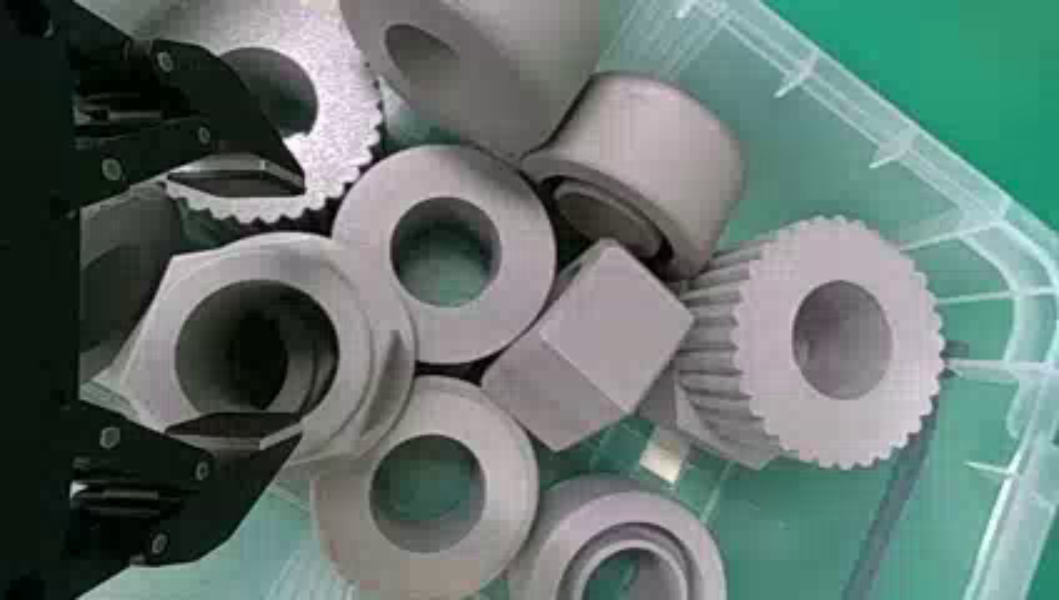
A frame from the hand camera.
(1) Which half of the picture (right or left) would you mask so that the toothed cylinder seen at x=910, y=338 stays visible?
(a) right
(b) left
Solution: (b) left
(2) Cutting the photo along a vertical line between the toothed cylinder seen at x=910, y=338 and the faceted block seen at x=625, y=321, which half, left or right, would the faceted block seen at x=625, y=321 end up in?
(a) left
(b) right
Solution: (a) left
